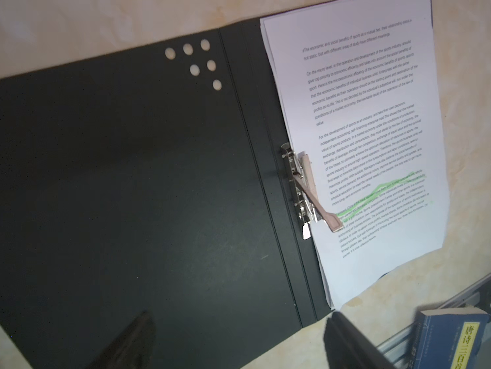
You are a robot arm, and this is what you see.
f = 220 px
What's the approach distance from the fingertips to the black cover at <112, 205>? 3.9 in
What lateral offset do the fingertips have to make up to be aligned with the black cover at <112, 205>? left: 4.0 in
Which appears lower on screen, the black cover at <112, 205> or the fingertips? the fingertips
